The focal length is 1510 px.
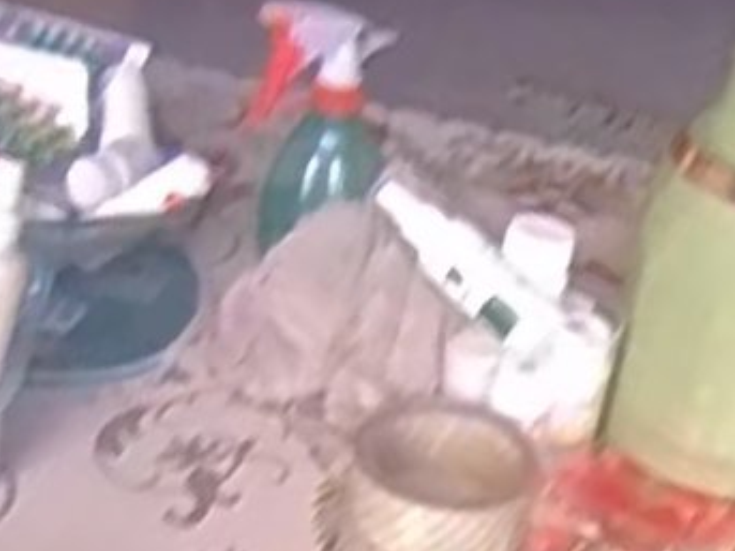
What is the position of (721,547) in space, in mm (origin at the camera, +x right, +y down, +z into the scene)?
(176, 136, 745)

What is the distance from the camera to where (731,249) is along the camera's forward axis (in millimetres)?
745

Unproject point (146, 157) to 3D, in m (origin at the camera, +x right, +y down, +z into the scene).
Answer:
(-0.130, -0.069, 0.889)

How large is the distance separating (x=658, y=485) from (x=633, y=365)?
0.211 ft

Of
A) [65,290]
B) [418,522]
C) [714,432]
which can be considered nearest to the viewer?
[418,522]

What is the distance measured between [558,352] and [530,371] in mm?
18

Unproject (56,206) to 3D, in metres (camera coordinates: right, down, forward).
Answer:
(-0.173, -0.038, 0.845)

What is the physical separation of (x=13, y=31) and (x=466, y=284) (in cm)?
38.8

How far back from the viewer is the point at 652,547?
740mm

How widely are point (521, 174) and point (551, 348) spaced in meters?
0.341

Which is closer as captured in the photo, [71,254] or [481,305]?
[481,305]

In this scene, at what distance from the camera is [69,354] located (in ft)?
2.797

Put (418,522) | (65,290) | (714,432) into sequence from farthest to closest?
(65,290)
(714,432)
(418,522)

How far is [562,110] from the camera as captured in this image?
1.740m

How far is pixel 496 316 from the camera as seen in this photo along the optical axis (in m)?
0.764

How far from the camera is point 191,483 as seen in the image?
75.4 centimetres

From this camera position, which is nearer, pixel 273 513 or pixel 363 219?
pixel 273 513

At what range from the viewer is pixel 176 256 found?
3.041ft

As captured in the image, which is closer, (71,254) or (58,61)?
(71,254)

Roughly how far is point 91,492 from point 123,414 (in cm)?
6.4

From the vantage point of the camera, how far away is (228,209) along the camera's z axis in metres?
0.987

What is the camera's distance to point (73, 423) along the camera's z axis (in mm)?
786

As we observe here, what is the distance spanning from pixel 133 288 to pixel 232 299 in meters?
0.074
